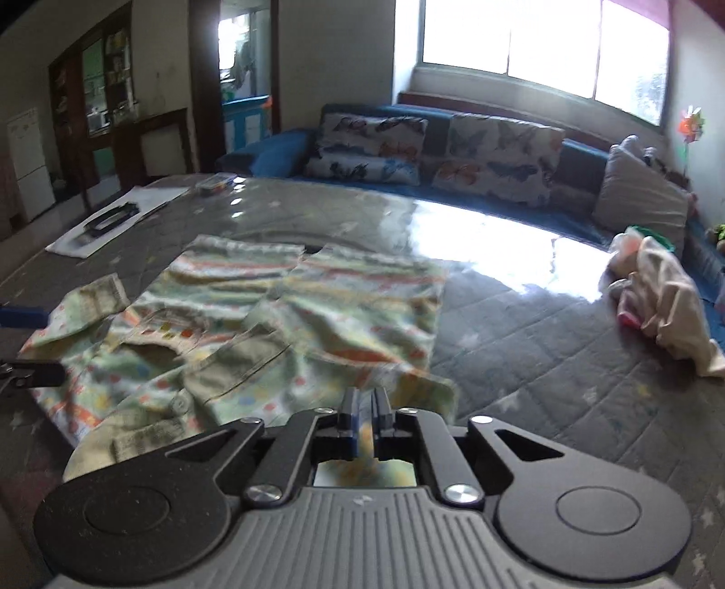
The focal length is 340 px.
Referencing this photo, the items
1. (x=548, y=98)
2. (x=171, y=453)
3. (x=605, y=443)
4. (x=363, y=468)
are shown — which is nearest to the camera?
(x=171, y=453)

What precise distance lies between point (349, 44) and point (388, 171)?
93.5 centimetres

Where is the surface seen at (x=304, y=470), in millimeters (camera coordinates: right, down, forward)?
(-14, 36, 70)

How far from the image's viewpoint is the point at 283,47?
5.377 feet

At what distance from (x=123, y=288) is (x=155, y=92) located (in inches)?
116.51

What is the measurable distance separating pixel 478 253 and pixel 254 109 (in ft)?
11.688

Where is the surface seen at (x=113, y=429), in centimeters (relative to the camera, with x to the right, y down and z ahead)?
(-18.4, 8.5, 18.6)

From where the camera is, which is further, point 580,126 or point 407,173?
point 580,126

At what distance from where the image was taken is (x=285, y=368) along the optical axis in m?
0.266

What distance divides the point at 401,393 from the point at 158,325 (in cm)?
24.9

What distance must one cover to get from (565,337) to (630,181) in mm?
1687

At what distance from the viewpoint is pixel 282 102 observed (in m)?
1.890

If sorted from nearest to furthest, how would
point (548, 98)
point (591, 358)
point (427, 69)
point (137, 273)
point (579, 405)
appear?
point (579, 405) < point (591, 358) < point (137, 273) < point (548, 98) < point (427, 69)

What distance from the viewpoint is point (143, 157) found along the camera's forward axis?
246.3 centimetres

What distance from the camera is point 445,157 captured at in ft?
5.298

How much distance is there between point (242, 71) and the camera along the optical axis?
3.043m

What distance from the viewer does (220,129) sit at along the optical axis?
2384 mm

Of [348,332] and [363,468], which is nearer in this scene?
[363,468]

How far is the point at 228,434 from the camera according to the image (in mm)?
83

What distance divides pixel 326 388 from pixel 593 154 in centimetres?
191.8

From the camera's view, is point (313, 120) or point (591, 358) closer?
point (591, 358)

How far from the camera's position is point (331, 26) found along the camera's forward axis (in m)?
1.492

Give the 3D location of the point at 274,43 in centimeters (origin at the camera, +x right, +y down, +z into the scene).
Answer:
(-58.6, -178.6, 162.8)
